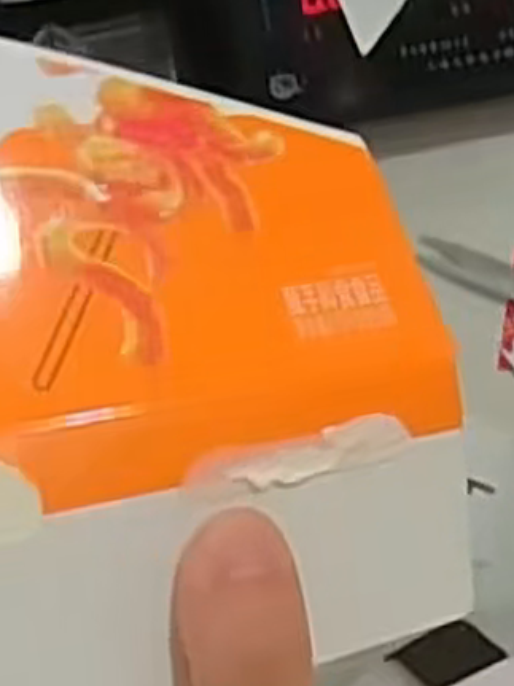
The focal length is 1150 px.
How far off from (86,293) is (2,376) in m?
0.025

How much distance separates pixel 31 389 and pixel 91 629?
4.4 cm

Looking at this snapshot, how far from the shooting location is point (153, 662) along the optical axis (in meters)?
0.222

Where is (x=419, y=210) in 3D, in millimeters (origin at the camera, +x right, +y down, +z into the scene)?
(84, -68, 593)

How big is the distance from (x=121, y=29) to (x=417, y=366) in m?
0.372

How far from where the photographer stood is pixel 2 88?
0.266m

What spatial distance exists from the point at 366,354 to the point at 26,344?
70 mm

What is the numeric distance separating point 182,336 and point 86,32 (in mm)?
371

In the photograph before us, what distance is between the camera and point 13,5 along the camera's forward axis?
563 millimetres

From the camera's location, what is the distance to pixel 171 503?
227mm

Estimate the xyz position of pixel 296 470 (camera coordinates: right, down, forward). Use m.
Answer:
(0.008, 0.025, 0.236)

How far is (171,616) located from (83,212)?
84 millimetres

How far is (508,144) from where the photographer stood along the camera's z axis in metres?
0.591

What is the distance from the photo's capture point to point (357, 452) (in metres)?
0.241

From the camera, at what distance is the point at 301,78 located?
0.547 meters

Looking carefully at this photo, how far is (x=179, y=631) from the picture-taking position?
0.223m

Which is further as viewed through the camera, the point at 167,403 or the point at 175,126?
the point at 175,126

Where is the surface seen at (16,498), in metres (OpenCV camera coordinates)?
(-0.042, 0.027, 0.217)

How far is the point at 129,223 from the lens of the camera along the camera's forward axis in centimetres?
25.1

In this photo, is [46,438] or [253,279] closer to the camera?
[46,438]
